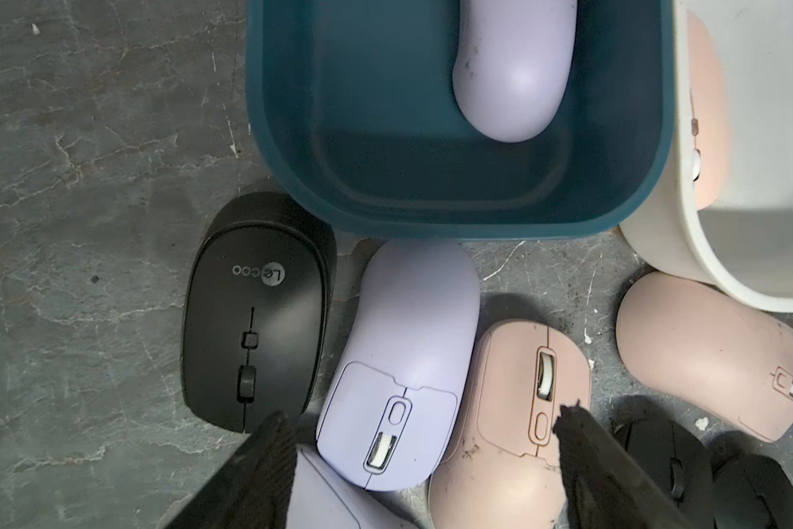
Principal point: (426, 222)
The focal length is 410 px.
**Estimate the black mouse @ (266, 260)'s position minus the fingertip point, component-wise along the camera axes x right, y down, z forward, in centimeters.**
(-6.7, -3.1, 7.2)

